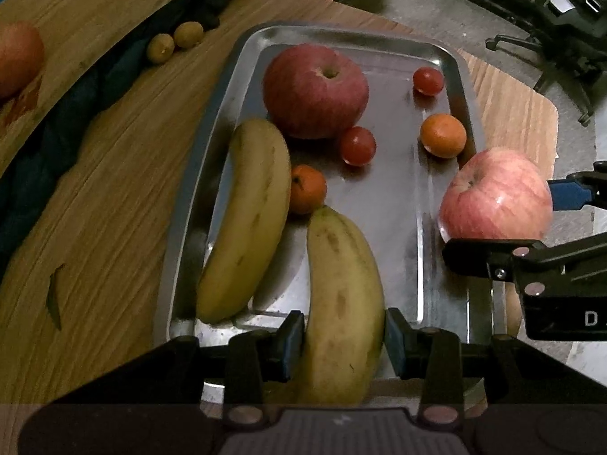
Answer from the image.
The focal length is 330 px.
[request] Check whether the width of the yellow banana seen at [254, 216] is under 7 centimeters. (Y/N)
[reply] Y.
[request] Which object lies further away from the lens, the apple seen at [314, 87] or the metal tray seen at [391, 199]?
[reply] metal tray
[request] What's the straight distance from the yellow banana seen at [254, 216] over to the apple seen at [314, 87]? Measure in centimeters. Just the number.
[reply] 8.6
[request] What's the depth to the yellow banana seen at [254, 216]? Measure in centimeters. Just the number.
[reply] 15.4
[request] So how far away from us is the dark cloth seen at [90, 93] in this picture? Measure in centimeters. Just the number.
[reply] 19.0
